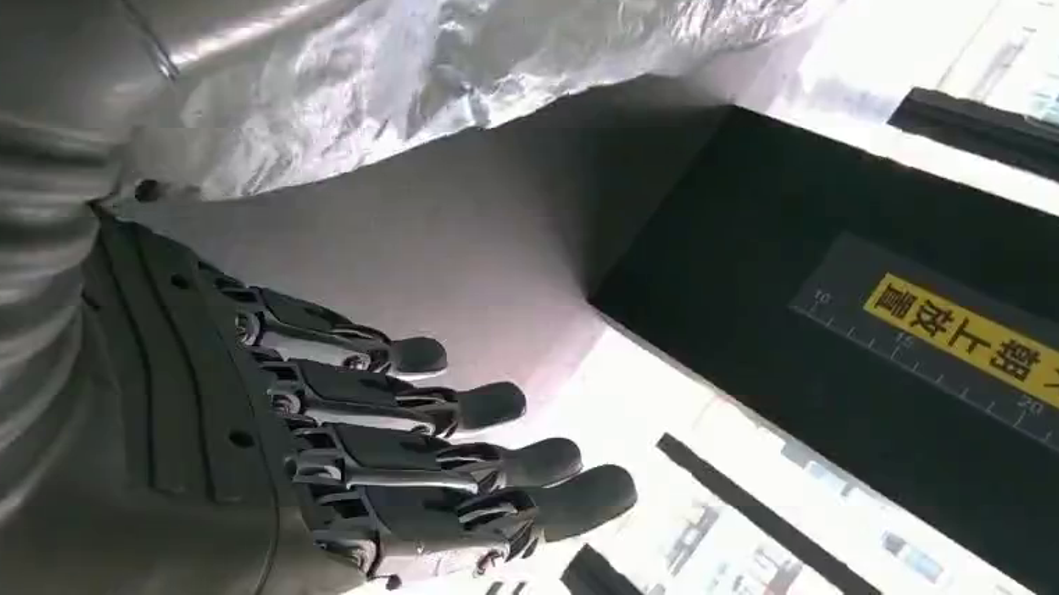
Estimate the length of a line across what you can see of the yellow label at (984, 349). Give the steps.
Physical size ≈ 2.2 cm
Edge pixels: (976, 368), (997, 324)
Size in the image = sqrt((997 - 976)^2 + (368 - 324)^2) = 49 px
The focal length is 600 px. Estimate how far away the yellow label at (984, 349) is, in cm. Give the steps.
Distance = focal length * physical size / size in the image = 600 * 2.2 / 49 = 26.9 cm
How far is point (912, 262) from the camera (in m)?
0.29
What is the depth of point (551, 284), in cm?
31.4
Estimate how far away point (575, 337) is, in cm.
37.0
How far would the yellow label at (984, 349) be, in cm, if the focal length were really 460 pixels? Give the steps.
Distance = focal length * physical size / size in the image = 460 * 2.2 / 49 = 20.7 cm
